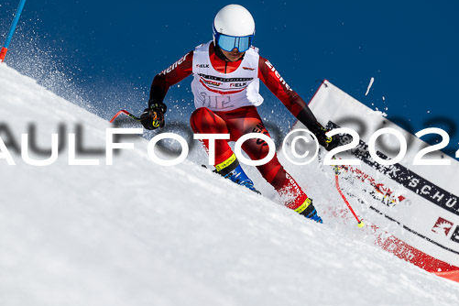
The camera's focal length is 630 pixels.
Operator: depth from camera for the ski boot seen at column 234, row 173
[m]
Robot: 3.564 m
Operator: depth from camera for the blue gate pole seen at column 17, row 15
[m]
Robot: 4.071 m
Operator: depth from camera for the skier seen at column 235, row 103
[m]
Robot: 3.902 m
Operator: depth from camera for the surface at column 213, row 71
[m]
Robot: 3.793 m
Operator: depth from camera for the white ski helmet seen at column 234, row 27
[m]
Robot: 3.587 m
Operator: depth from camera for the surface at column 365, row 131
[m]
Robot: 4.756 m
